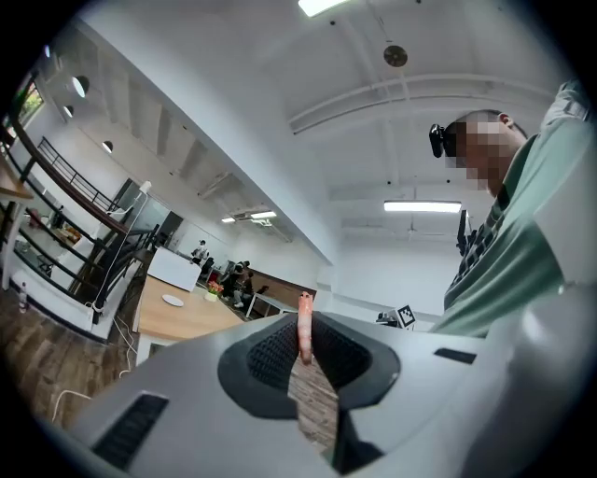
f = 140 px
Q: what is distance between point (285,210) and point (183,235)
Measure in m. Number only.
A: 6.090
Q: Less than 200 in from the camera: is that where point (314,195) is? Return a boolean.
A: True
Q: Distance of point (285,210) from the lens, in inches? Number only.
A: 81.1
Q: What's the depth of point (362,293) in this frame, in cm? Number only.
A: 291.7
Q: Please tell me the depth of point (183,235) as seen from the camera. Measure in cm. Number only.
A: 534.7
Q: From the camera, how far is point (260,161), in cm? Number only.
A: 165.7
